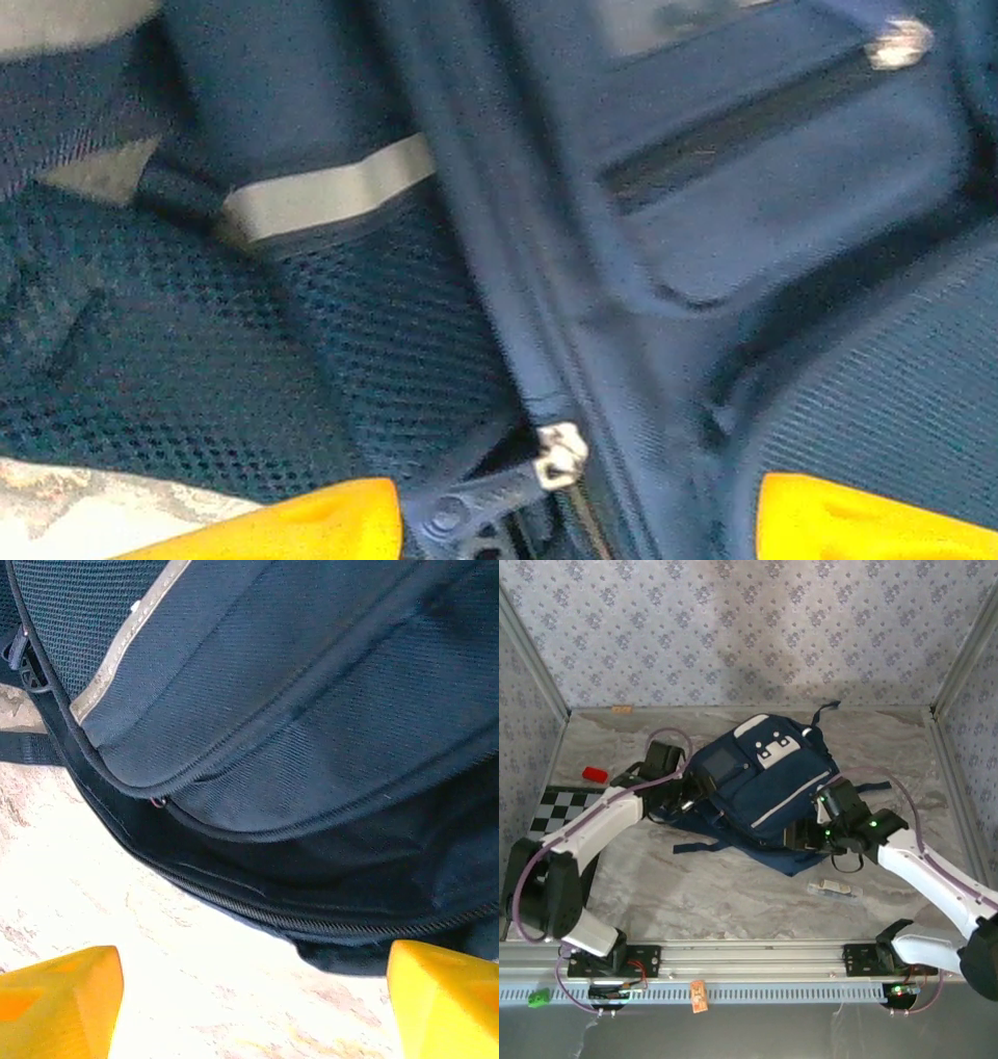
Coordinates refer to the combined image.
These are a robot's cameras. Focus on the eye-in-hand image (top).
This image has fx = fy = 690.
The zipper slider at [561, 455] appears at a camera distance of 16.8 cm.
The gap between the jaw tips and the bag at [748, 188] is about 10.5 cm.
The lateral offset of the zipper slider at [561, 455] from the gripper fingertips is 0.3 cm left.
